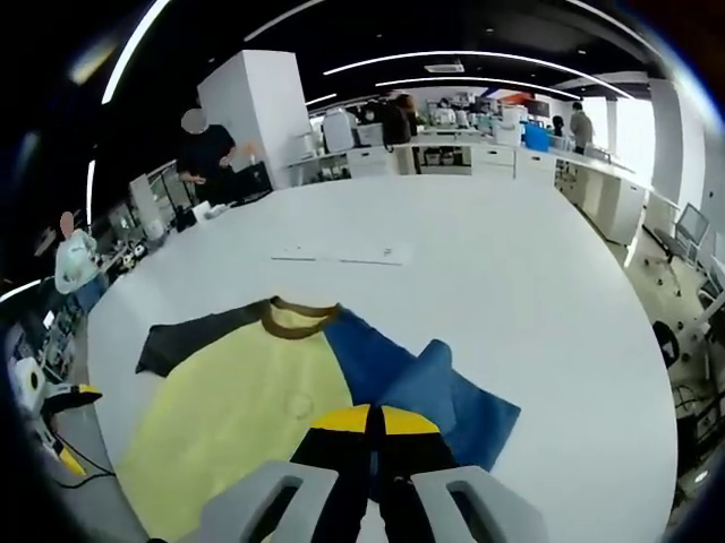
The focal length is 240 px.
Operator: Tell me: the spot at pixel (452, 270) or the spot at pixel (504, 365), which is nearer the camera?
Robot: The spot at pixel (504, 365)
Operator: Which of the spot at pixel (222, 273) and the spot at pixel (459, 190) is at the front, depth-wise?
Robot: The spot at pixel (222, 273)
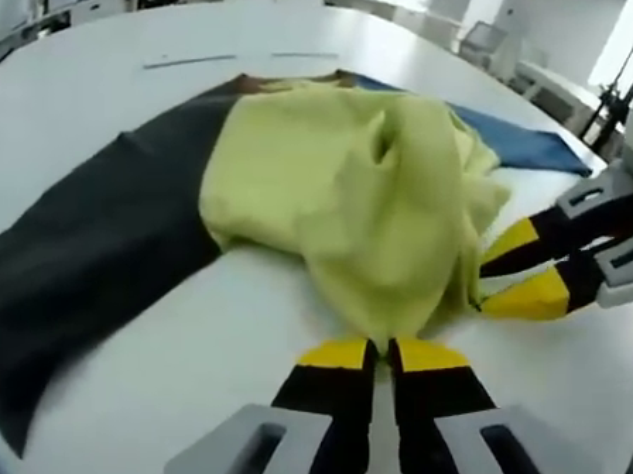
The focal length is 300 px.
Operator: Tell me: the spot at pixel (288, 298) or the spot at pixel (161, 123), which is nearer the camera?
Robot: The spot at pixel (288, 298)
Operator: Which of the spot at pixel (219, 415) and the spot at pixel (219, 233) is at the front, depth-wise?
Robot: The spot at pixel (219, 415)
